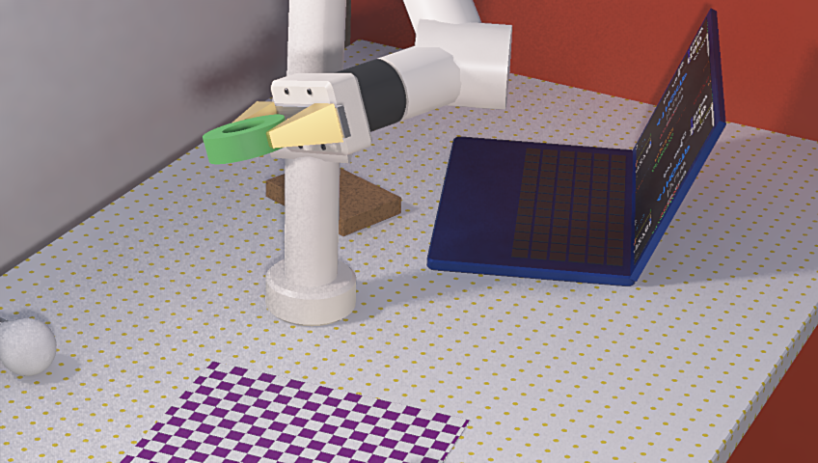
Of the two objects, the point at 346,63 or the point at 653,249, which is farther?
the point at 346,63

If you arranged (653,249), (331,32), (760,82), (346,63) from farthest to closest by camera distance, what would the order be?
1. (346,63)
2. (760,82)
3. (653,249)
4. (331,32)

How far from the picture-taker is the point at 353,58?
244.2 centimetres

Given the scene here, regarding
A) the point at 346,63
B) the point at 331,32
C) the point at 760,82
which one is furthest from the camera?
the point at 346,63

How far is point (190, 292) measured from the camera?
1.894 meters

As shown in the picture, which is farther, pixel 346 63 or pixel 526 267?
pixel 346 63

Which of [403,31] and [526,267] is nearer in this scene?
[526,267]

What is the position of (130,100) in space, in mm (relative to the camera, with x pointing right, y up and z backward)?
(-314, 148, -2209)

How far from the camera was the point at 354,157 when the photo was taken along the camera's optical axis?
85.90 inches

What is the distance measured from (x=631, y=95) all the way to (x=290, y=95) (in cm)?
97.2

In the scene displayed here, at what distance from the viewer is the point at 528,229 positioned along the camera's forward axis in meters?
2.012

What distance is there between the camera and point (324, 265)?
183.6 cm

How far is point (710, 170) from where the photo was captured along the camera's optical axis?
86.06 inches

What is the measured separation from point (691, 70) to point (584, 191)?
6.72 inches

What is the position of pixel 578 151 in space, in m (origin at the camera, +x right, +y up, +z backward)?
(0.189, 0.089, -2.188)

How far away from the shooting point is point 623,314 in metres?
1.885

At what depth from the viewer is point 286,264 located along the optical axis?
184.7 cm

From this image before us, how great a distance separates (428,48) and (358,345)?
1.369ft

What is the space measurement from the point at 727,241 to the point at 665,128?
14.0cm

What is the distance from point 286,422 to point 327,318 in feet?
0.560

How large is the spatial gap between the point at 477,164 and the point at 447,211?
0.124 meters

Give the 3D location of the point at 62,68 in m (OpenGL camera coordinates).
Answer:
(-0.367, 0.172, -2.072)

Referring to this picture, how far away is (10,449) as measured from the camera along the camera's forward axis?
1.643 m
